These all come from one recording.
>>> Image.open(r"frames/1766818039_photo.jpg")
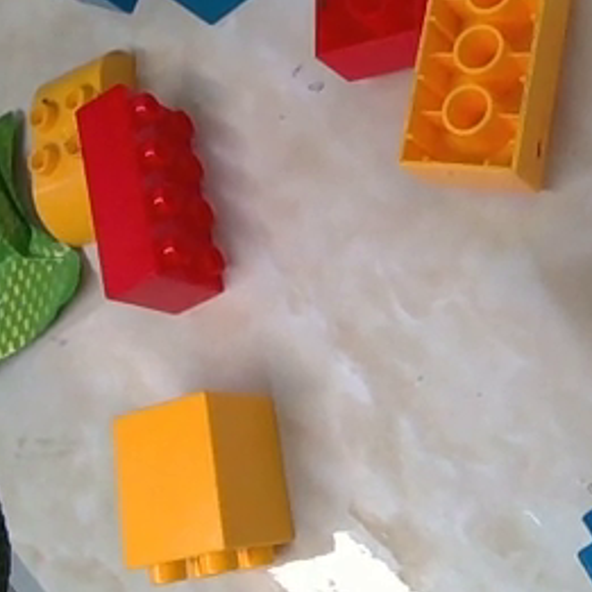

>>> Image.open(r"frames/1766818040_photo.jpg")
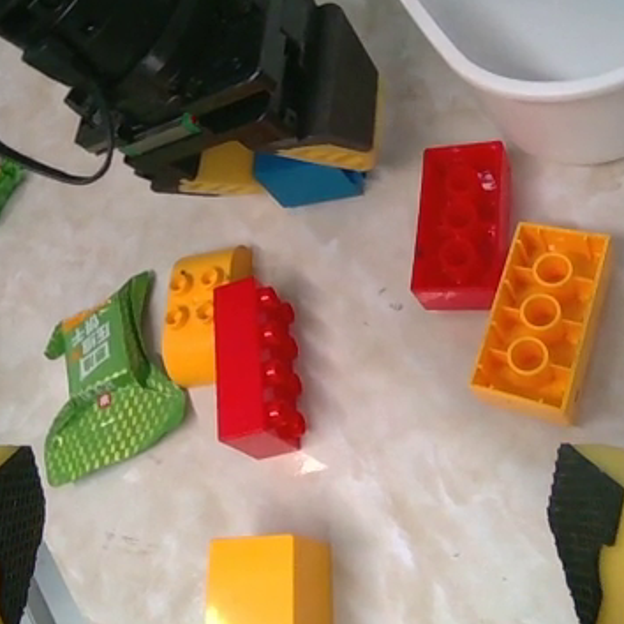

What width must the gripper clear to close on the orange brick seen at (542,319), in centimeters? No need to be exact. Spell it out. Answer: three centimetres
